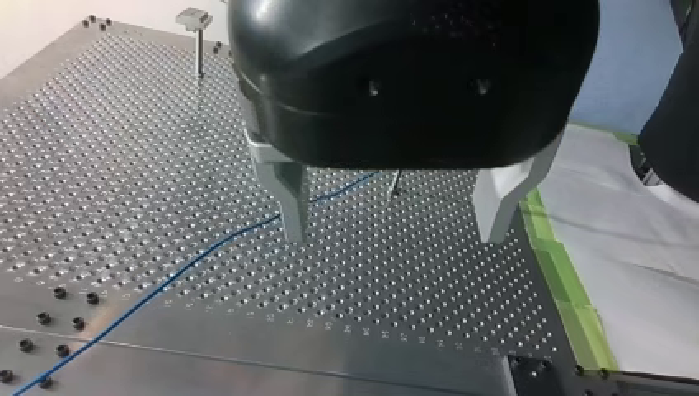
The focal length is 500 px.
The clip-topped post at (197, 28) or the spot at pixel (55, 353): which one is farther away from the camera?
The clip-topped post at (197, 28)
Tell me the distance from the viewpoint to the thin post at (396, 182). In inches, please.
28.4 inches
For my depth test, please say which of the spot at pixel (635, 126) and the spot at pixel (236, 109) is the farther object.
The spot at pixel (635, 126)
From this vantage point, how far off is the spot at pixel (521, 301) (inches)?
23.8 inches
Compared to the spot at pixel (9, 378), how much farther from the lens is the spot at pixel (216, 122) (inches)?
14.6 inches
Estimate the distance that separates the spot at pixel (656, 212) and the clip-topped post at (197, 28). In inches, please.
32.8 inches
Where along the depth axis is the spot at pixel (656, 212), counting from the camera (inches)?
34.7 inches
For the log: distance between the spot at pixel (216, 122) and the thin post at (396, 182) (inches)?
11.6 inches
